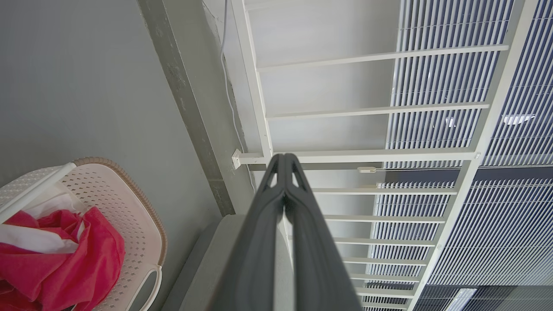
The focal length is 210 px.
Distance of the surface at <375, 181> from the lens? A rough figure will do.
1.06 m
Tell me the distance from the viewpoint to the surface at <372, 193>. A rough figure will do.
0.98 m
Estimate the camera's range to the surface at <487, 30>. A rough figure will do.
0.64 m
